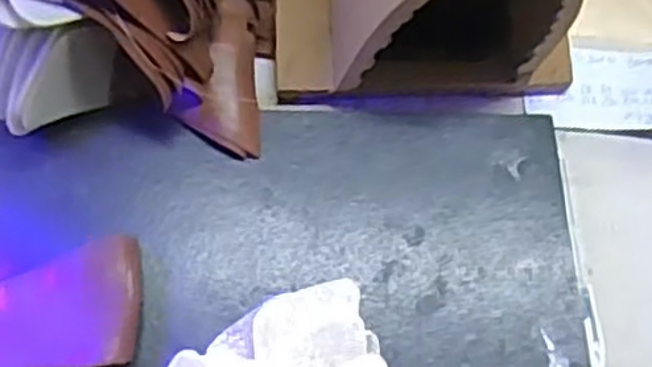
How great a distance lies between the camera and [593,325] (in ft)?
1.42

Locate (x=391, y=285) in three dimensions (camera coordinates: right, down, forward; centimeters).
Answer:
(3.2, 5.2, 41.2)

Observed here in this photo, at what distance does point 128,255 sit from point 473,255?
0.17 m

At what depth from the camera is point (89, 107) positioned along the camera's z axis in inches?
16.73

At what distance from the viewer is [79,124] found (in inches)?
16.83

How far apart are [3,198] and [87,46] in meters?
0.09

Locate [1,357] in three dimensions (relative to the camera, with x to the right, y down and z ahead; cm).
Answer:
(-15.0, 8.0, 36.3)

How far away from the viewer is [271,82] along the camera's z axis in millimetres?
473

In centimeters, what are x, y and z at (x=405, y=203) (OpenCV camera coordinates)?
(4.0, 1.1, 43.1)

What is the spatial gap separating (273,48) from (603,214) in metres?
0.20

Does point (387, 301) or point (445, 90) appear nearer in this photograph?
point (387, 301)

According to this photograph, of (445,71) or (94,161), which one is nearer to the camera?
(94,161)

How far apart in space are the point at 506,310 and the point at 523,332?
13 millimetres

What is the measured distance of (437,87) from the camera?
0.48 meters

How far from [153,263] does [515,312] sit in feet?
0.60

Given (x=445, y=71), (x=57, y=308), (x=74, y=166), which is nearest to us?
(x=57, y=308)

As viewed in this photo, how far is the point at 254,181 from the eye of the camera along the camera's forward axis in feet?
1.41

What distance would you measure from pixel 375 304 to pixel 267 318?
114mm

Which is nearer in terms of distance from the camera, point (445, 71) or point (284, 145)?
point (284, 145)

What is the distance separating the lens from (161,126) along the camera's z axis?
17.06 inches

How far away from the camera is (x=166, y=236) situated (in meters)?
0.41

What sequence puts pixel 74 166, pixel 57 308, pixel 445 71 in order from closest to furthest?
pixel 57 308 → pixel 74 166 → pixel 445 71

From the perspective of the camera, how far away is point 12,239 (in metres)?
0.40
